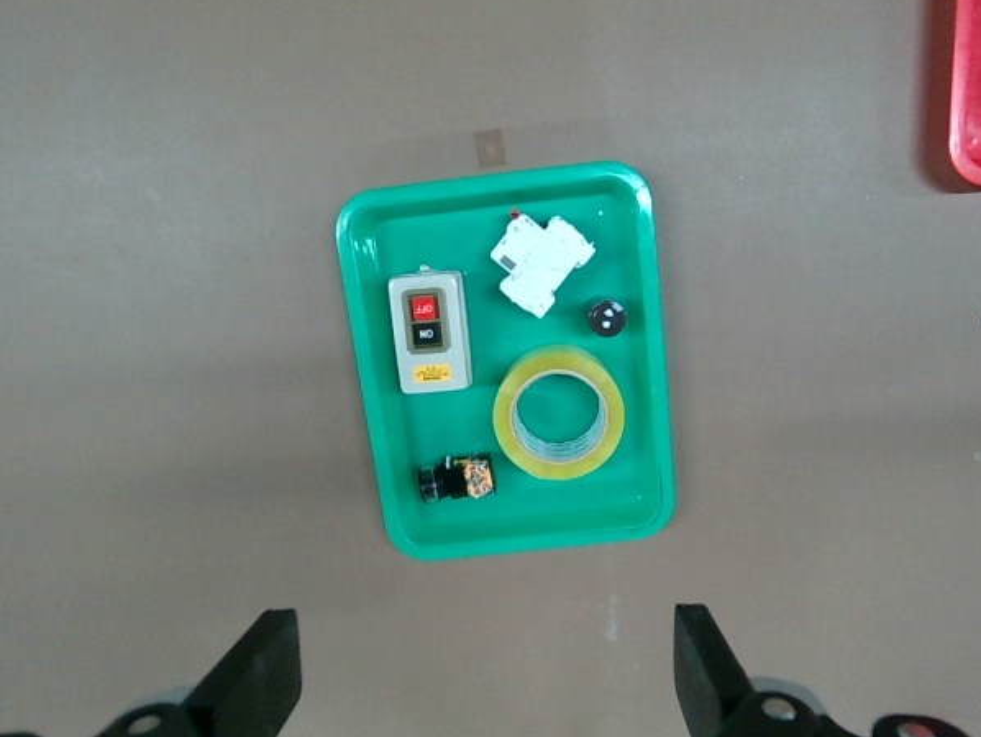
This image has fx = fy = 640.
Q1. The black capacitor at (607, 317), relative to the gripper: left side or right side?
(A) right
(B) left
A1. (A)

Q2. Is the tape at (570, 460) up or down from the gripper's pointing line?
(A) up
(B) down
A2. (B)

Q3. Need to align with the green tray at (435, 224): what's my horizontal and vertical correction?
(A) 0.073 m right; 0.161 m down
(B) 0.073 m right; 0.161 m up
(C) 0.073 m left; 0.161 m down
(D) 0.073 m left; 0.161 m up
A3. (D)

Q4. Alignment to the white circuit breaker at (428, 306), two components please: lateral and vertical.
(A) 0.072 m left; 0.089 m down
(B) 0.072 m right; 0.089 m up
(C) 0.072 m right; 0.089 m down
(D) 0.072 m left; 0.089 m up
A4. (D)

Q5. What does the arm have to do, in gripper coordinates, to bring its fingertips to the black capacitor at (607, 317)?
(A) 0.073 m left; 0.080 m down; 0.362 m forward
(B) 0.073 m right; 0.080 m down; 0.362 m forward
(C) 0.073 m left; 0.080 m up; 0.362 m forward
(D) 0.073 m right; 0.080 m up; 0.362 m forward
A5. (D)

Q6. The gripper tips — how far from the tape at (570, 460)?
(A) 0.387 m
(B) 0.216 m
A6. (A)

